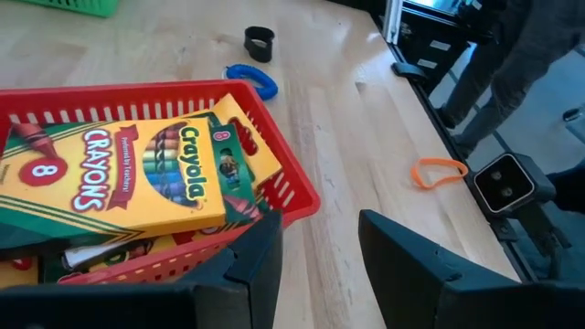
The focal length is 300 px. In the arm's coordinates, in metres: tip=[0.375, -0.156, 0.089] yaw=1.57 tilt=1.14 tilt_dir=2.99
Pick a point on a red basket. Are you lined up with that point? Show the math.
Red basket: pixel (153, 100)
Going straight down, the gripper lands at: (264, 303)
Gap right in the picture ~ -0.090 m
Gap up in the picture ~ 0.094 m
Picture right, in the arm's axes = (cos(yaw), sin(yaw)) = (cos(1.57), sin(1.57)) = (0.001, 1.000)
Picture up, in the arm's axes = (-sin(yaw), cos(yaw)) = (-1.000, 0.001)
Move = gap right * picture right + gap up * picture up = -0.090 * (0.001, 1.000) + 0.094 * (-1.000, 0.001) = (-0.094, -0.090) m
Target = tip + move = (0.375, -0.156) + (-0.094, -0.090) = (0.281, -0.246) m
Distance to move = sqrt((-0.094)**2 + (-0.090)**2) = 0.130 m
Lined up (within 0.02 m)? 0.130 >= 0.02, so no
